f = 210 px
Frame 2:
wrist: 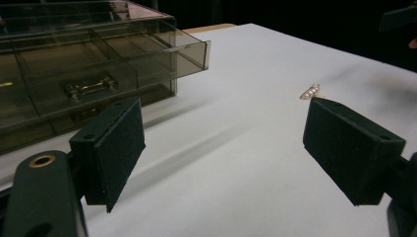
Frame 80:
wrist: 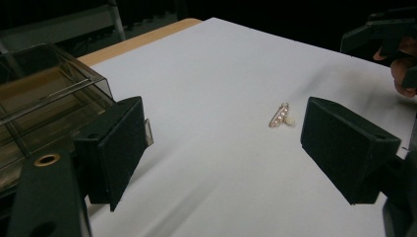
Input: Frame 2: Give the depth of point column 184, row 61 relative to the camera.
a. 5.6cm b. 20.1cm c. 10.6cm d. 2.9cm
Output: b
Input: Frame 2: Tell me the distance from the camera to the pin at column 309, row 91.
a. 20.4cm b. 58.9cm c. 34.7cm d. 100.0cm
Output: c
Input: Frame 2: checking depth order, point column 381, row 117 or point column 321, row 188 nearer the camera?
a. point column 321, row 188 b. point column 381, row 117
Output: a
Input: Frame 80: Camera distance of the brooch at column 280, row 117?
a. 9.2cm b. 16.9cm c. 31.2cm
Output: c
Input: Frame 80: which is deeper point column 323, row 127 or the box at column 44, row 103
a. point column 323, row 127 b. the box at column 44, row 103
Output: b
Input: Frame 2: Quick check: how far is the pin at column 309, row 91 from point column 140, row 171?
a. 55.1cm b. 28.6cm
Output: b
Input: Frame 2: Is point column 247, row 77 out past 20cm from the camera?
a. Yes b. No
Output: a
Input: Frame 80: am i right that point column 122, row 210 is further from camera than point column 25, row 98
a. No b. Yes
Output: a
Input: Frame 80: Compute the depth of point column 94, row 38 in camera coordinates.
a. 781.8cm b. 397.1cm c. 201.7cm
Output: c
